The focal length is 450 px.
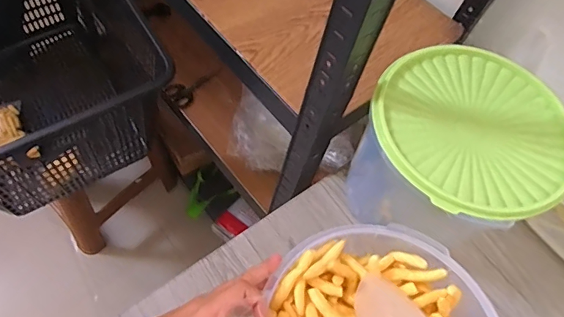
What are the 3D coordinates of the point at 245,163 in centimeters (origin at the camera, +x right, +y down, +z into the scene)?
(-8.1, 1.0, 95.4)

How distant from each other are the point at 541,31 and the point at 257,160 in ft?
1.740

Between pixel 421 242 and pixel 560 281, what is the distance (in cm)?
32.4

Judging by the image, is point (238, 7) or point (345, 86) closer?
point (345, 86)

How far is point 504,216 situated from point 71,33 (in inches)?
42.66

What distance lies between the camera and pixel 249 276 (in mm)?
382

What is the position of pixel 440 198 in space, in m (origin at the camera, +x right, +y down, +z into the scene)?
(0.150, 0.039, 0.460)

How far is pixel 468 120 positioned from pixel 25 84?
1.080 meters

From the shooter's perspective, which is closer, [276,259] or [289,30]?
[276,259]

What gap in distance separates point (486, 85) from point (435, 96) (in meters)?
0.064

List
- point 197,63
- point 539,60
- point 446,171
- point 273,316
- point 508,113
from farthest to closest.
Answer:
point 197,63
point 539,60
point 508,113
point 446,171
point 273,316

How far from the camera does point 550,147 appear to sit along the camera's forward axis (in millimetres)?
515

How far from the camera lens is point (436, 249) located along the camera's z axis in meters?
0.432

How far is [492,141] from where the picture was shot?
515 mm

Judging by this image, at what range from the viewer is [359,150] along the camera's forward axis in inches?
25.10

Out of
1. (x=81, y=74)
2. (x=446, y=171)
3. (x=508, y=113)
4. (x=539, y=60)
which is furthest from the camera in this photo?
(x=81, y=74)

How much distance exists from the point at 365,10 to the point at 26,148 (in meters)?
0.499

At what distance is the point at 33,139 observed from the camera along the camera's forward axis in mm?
606

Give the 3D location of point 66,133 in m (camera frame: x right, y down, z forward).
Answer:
(-0.330, -0.038, 0.651)

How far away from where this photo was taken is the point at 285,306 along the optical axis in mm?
392

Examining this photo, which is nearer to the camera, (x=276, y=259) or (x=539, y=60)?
(x=276, y=259)

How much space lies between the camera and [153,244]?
149.4 centimetres

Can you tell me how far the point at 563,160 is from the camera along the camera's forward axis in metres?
0.506
